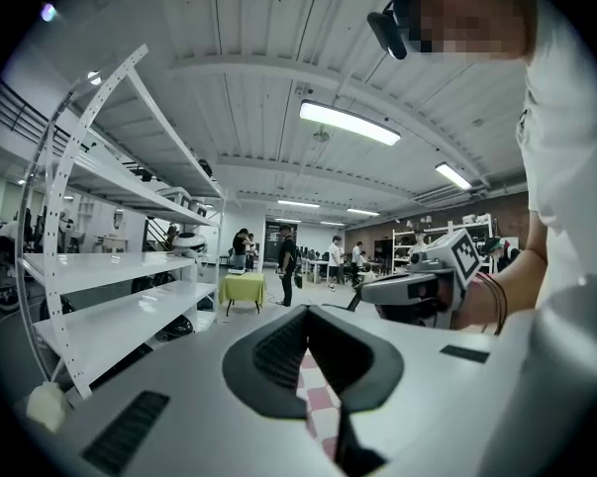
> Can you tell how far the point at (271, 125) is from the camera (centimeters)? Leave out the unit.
181.0
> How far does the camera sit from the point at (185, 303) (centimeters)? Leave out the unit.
112.4
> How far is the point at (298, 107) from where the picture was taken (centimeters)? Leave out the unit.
148.3
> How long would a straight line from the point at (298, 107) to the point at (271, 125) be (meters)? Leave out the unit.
0.503
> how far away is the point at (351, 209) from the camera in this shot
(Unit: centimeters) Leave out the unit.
440.4
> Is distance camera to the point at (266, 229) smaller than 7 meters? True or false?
True.
